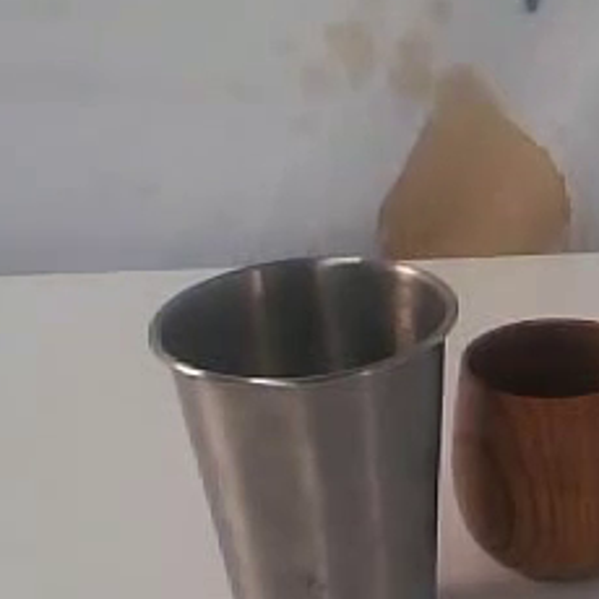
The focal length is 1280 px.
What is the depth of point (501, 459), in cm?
43.9
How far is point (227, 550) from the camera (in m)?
0.384
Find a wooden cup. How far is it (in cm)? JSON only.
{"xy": [556, 410], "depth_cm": 42.2}
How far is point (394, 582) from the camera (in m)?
0.390
